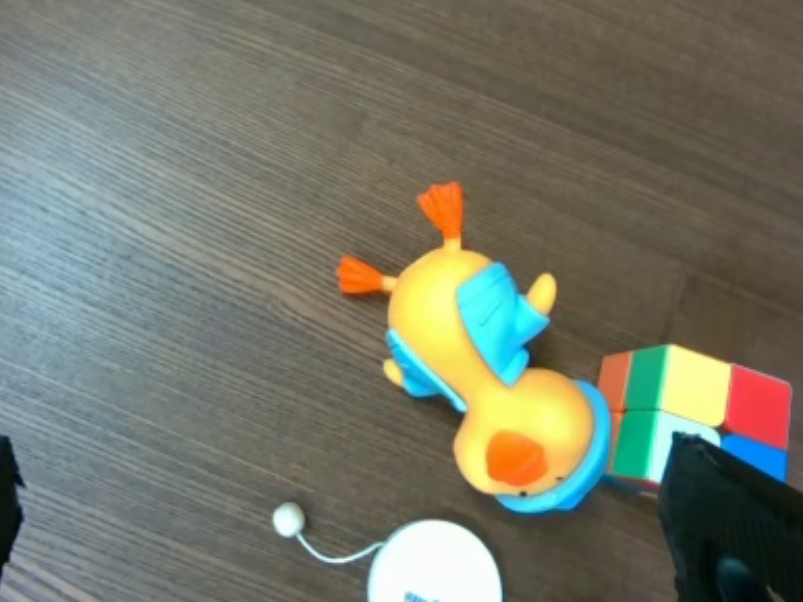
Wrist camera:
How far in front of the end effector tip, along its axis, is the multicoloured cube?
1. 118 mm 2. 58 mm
1
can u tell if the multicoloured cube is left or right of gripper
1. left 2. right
2
